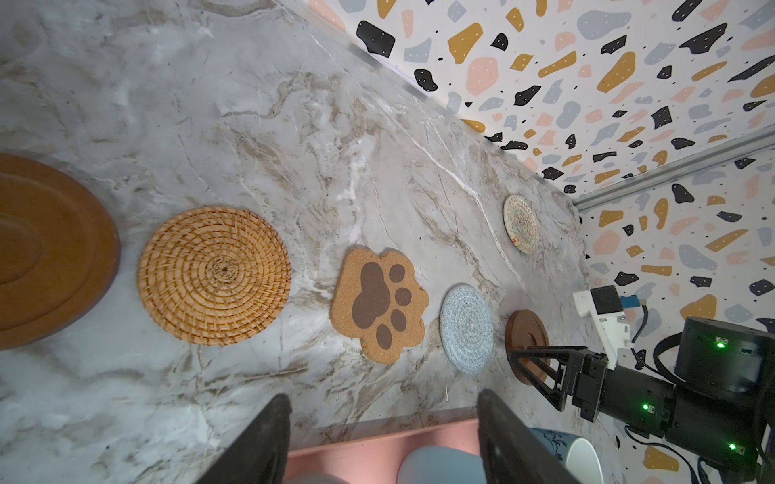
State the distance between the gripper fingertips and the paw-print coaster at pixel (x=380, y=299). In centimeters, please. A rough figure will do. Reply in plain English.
The paw-print coaster at pixel (x=380, y=299) sits 20cm from the gripper's fingertips.

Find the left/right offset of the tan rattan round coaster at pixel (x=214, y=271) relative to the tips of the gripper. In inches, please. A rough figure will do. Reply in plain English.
The left/right displacement of the tan rattan round coaster at pixel (x=214, y=271) relative to the tool tip is 5in left.

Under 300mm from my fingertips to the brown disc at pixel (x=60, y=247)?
yes

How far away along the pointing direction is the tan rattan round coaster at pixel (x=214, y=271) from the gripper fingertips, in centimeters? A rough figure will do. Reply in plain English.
Projected onto the approach axis, the distance from the fingertips to the tan rattan round coaster at pixel (x=214, y=271) comes to 13cm.

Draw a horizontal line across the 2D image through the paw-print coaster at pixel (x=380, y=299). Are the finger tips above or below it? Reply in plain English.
In the 2D image, the finger tips are below the paw-print coaster at pixel (x=380, y=299).

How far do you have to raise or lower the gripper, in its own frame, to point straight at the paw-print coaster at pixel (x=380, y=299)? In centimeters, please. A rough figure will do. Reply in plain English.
The gripper's vertical error to the paw-print coaster at pixel (x=380, y=299), expressed in its own frame, is 9cm down.

